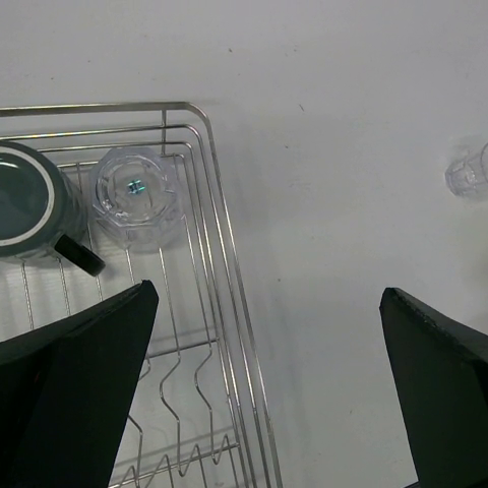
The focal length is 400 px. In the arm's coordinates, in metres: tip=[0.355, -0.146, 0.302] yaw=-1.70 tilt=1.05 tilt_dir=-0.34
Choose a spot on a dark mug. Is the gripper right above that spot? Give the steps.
Dark mug: at (21, 207)
Going straight down, the gripper lands at: (186, 296)
Offset right in the image ~ -0.129 m
Offset up in the image ~ 0.060 m
Image right, in the arm's axes = (cos(yaw), sin(yaw)) = (cos(-1.70), sin(-1.70)) = (-0.129, -0.992)
Image up, in the arm's axes = (-sin(yaw), cos(yaw)) = (0.992, -0.129)
Move = offset right * image right + offset up * image up = -0.129 * (-0.129, -0.992) + 0.060 * (0.992, -0.129) = (0.076, 0.120) m
Goal = tip + move = (0.355, -0.146) + (0.076, 0.120) = (0.431, -0.026) m
Length of the move = sqrt(0.076**2 + 0.120**2) = 0.142 m
Lined up (within 0.02 m)? 0.142 >= 0.02, so no
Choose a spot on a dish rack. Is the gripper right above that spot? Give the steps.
Dish rack: at (197, 431)
Going straight down, the gripper lands at: (186, 296)
Offset right in the image ~ 0.017 m
Offset up in the image ~ -0.139 m
Image right, in the arm's axes = (cos(yaw), sin(yaw)) = (cos(-1.70), sin(-1.70)) = (-0.129, -0.992)
Image up, in the arm's axes = (-sin(yaw), cos(yaw)) = (0.992, -0.129)
Move = offset right * image right + offset up * image up = 0.017 * (-0.129, -0.992) + (-0.139) * (0.992, -0.129) = (-0.140, 0.001) m
Goal = tip + move = (0.355, -0.146) + (-0.140, 0.001) = (0.215, -0.145) m
Length of the move = sqrt((-0.140)**2 + 0.001**2) = 0.140 m
Lined up (within 0.02 m)? 0.140 >= 0.02, so no
